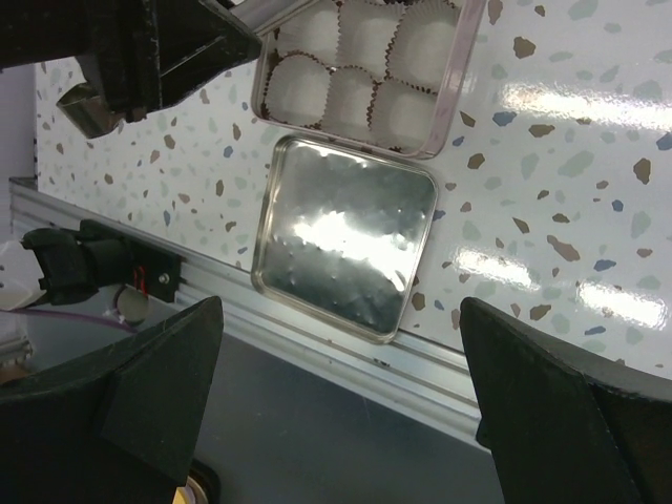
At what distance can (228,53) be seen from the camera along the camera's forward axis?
234mm

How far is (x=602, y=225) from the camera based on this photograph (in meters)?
0.336

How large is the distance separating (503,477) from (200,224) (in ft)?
1.592

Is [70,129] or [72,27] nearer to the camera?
[72,27]

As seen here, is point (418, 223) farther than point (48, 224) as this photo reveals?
No

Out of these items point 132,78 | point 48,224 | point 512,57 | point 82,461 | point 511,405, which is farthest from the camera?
point 48,224

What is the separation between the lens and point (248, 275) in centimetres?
50.2

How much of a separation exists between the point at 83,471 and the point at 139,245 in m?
0.551

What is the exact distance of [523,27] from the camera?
0.336 meters

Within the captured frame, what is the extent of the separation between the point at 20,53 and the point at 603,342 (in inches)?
16.70

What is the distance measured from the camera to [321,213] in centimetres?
44.4

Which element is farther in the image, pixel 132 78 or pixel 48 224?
pixel 48 224

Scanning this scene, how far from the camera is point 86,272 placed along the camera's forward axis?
0.493m

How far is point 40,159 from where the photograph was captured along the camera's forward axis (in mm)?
652

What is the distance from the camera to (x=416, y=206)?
39.8 centimetres

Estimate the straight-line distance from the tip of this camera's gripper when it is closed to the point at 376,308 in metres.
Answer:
0.288

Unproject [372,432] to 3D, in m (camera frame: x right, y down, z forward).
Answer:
(0.031, 0.194, 0.461)

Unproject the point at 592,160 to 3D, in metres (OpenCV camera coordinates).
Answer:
(0.201, -0.080, 0.331)

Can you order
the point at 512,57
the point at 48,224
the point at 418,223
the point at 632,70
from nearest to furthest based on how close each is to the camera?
the point at 632,70 < the point at 512,57 < the point at 418,223 < the point at 48,224

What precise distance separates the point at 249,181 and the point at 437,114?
241 mm

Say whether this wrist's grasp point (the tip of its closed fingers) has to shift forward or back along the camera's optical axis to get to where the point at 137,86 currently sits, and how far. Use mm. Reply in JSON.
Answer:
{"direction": "forward", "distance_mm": 46}

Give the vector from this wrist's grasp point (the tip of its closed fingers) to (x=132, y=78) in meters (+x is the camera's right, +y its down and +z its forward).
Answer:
(-0.098, -0.102, 0.042)

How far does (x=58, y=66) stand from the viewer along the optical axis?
0.593m

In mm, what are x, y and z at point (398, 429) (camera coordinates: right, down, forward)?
(59, 186, 447)

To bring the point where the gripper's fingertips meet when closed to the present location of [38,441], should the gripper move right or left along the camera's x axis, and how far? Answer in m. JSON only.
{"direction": "left", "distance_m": 0.044}

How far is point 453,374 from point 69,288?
1.447 ft

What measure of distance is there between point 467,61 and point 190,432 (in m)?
0.359
